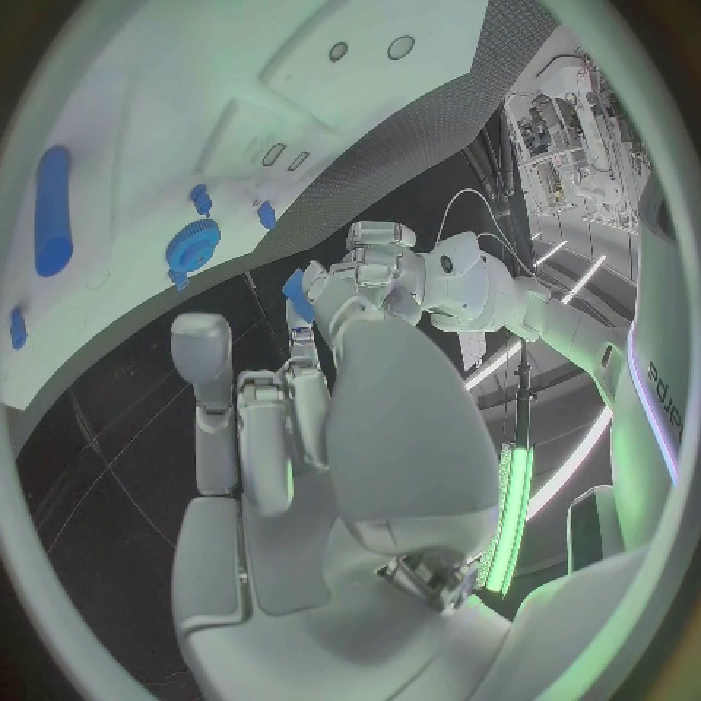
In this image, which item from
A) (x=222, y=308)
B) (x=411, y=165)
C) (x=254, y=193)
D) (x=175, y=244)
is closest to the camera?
(x=175, y=244)

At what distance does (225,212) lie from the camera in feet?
0.551

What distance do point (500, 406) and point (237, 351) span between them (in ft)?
11.036

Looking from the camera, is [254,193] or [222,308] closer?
[254,193]

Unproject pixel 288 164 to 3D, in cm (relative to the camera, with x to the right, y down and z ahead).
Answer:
(-5.3, -14.4, 15.3)

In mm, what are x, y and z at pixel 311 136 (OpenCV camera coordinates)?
(-29, -153, 134)

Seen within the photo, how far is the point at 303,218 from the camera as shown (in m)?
0.355

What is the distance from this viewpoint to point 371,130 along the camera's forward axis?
178 mm

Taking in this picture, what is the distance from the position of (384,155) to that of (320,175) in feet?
0.420

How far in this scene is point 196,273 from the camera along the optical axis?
0.238 meters

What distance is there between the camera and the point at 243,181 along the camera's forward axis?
0.144 meters

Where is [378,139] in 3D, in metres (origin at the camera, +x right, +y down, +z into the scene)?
(0.048, -0.232, 0.208)

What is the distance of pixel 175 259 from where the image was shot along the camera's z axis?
5.74 inches

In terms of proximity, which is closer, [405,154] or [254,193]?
[254,193]

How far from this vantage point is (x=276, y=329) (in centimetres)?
101.5

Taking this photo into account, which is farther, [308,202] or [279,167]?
[308,202]

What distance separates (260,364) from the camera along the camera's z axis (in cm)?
90.3

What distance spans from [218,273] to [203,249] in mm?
180

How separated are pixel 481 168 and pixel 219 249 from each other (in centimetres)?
73.4

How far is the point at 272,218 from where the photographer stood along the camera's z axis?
216mm

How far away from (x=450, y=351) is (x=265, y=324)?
105.1 cm

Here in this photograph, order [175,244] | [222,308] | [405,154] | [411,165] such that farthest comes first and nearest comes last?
[222,308], [411,165], [405,154], [175,244]

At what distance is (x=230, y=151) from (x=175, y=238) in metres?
0.095
